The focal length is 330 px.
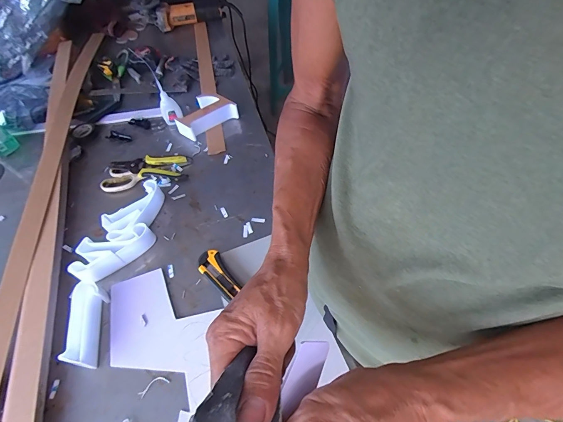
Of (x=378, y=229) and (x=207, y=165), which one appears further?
(x=207, y=165)

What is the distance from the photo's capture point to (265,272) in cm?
26.4

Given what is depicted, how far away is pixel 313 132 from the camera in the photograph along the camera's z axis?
0.376 m

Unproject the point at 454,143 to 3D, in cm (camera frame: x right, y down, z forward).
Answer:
(10.9, -4.3, 20.4)

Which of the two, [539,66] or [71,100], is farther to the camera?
[71,100]

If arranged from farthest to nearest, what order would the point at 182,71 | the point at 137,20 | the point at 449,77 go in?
the point at 137,20 > the point at 182,71 > the point at 449,77

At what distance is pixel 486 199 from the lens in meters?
0.209

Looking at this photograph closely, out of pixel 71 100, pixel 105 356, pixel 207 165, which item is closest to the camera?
pixel 105 356

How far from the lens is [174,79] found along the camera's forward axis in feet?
2.985

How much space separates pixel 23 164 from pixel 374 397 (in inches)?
35.76

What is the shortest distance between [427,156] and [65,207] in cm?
68.9

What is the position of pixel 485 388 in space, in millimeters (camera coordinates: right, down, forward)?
(131, 114, 208)

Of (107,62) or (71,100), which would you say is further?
(107,62)

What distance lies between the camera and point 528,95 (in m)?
0.159

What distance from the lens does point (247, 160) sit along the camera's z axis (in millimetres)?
709

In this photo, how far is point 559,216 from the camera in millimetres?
179

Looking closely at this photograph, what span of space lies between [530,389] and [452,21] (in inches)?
9.05

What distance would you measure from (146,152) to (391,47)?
66.6cm

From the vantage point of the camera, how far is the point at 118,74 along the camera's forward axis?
945 mm

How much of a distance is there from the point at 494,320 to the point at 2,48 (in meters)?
1.319

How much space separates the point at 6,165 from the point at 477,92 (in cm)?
95.6

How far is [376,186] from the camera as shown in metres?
0.290

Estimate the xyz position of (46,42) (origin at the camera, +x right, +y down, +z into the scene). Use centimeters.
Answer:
(-73.5, -52.5, 101.6)
